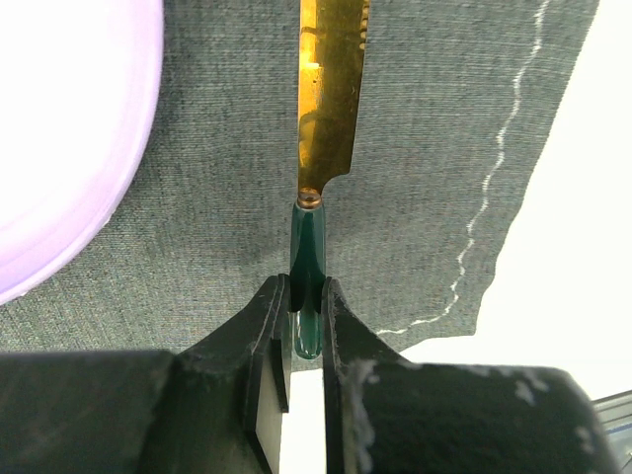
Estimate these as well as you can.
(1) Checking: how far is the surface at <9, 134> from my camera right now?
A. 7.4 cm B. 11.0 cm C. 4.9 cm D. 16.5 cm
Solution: B. 11.0 cm
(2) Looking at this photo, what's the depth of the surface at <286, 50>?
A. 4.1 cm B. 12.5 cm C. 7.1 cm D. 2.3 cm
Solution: B. 12.5 cm
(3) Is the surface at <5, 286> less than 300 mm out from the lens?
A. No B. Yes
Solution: B. Yes
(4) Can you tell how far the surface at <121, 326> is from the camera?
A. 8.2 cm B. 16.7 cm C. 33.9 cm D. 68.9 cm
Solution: B. 16.7 cm
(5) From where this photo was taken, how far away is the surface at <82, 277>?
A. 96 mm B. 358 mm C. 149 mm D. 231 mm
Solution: C. 149 mm
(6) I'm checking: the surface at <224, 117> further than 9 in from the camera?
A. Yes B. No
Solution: B. No
